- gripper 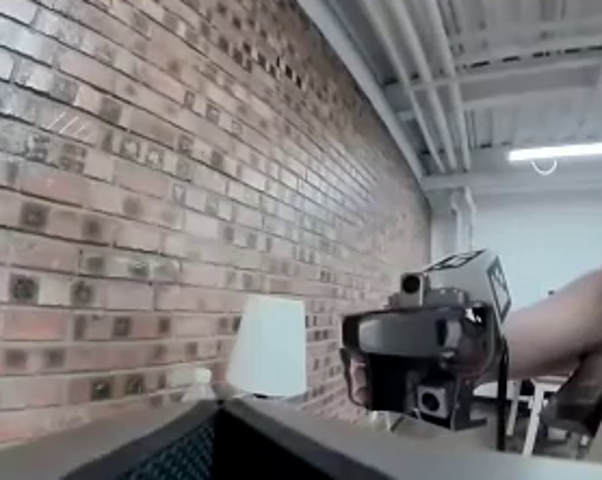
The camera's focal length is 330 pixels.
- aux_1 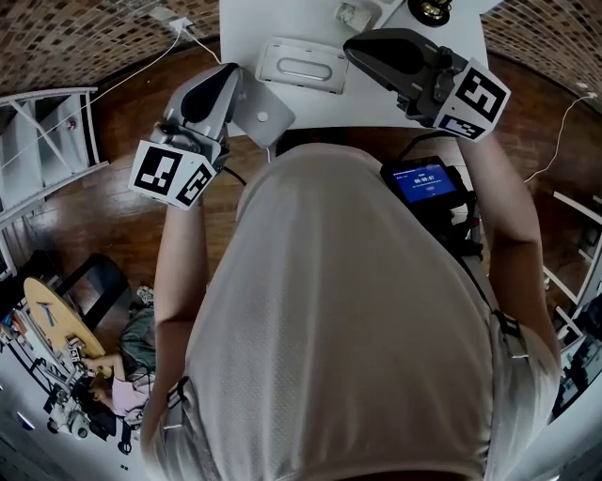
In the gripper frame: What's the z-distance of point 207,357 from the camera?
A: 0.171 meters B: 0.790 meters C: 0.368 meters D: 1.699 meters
B

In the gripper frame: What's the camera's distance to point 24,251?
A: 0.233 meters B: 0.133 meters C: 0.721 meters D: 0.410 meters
D

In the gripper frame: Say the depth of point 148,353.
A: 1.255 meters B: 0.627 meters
B

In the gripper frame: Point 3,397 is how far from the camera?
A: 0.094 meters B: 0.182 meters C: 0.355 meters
C

